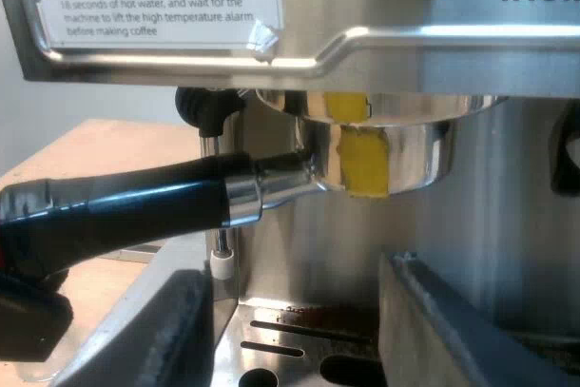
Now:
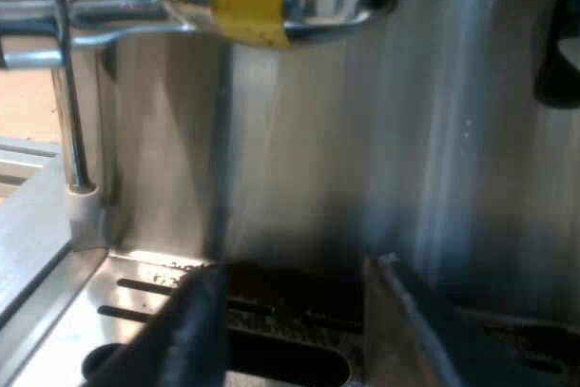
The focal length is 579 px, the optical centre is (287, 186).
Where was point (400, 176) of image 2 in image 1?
[462, 234]
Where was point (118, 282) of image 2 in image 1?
[251, 324]
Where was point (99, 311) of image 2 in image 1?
[241, 346]
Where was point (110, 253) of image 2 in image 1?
[239, 301]
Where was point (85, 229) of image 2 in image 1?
[222, 285]
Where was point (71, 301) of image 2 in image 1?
[219, 340]
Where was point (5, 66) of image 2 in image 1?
[226, 192]
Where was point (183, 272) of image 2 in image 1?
[297, 314]
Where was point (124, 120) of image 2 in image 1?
hidden
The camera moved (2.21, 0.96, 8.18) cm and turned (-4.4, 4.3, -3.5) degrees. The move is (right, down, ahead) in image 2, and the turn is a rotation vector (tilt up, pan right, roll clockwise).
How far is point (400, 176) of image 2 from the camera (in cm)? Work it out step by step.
In image 1: (462, 234)
Lens distortion: small
With the camera's turn undone = (462, 234) rotated by (4.4, -4.3, 3.5) degrees = (413, 198)
Disparity in y = 198 − 176 = 22 px
Pixels from centre = 198 − 186 = 12 px
Depth = (focal length × move down − pixels from centre × move ahead) / disparity = (579 × 0.96 − 12 × 8.18) / 22 = (555.84 − 98.16) / 22 = 457.68 / 22 = 20.8 cm
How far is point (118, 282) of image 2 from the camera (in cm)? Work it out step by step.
In image 1: (251, 324)
Lens distortion: small
With the camera's turn undone = (251, 324) rotated by (4.4, -4.3, 3.5) degrees = (201, 275)
Disparity in x = 201 − 118 = 83 px
Pixels from centre = 201 − 287 = -86 px
Depth = (focal length × move right − pixels from centre × move ahead) / disparity = (579 × 2.21 − (-86) × 8.18) / 83 = (1279.59 − (-703.48)) / 83 = 1983.07 / 83 = 23.9 cm
